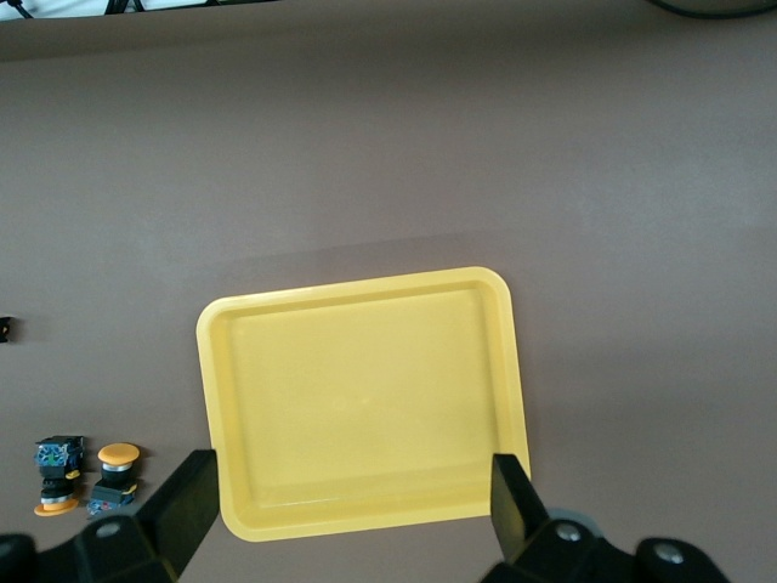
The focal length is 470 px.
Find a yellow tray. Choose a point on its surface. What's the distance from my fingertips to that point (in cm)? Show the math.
Where the fingertips would meet: pixel (360, 464), depth ≈ 16.4 cm
Yellow tray: pixel (362, 400), depth ≈ 52.0 cm
Forward = object depth - fingertip depth = 52.0 - 16.4 = 35.6 cm
Right of the fingertips ≈ -2.1 cm
Down from the fingertips ≈ 5.8 cm
Distance = √(forward² + right² + down²) = √(35.6² + (-2.1)² + 5.8²) = 36.1 cm
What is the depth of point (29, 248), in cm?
52.2
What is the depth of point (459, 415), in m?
0.52
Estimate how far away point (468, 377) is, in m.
0.52
